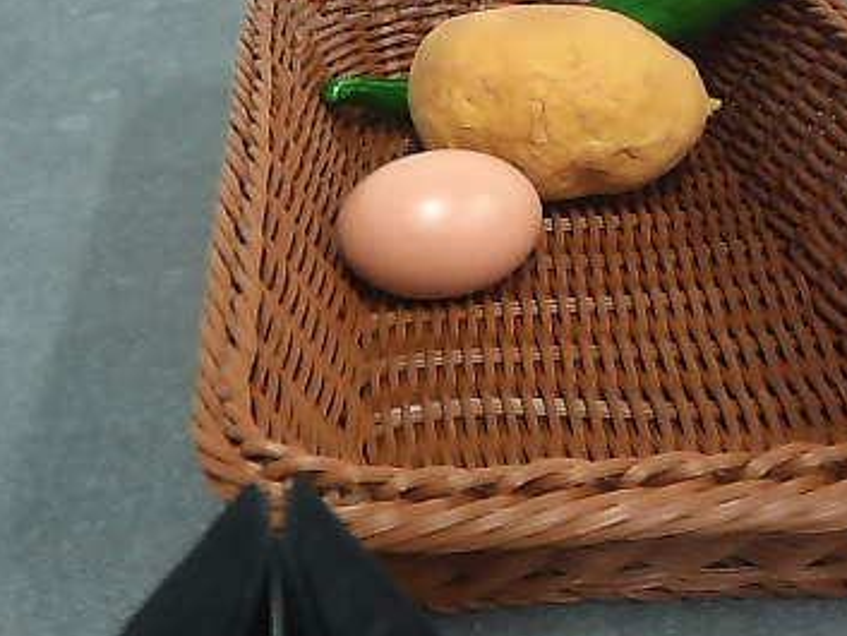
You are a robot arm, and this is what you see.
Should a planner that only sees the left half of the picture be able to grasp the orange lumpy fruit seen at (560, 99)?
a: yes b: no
b: no
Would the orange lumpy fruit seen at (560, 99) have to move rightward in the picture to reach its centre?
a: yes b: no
b: no
